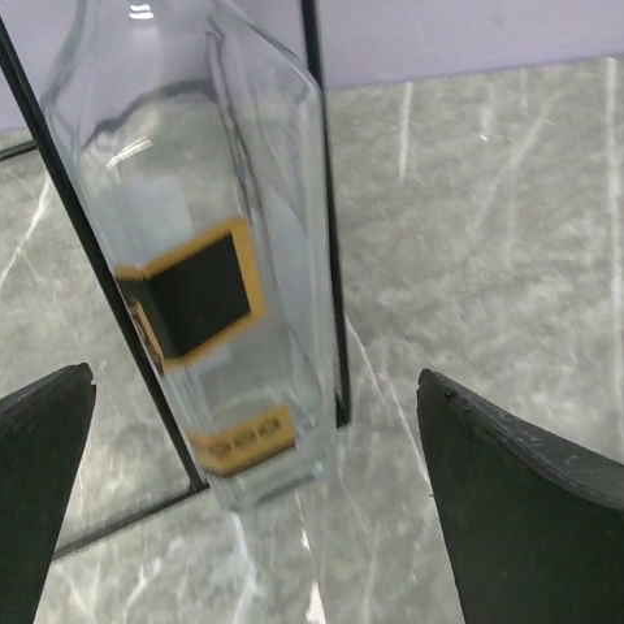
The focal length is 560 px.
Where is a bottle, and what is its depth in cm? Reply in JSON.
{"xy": [183, 111], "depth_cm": 13.6}
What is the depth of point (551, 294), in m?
0.346
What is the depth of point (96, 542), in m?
0.284
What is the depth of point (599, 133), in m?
0.364
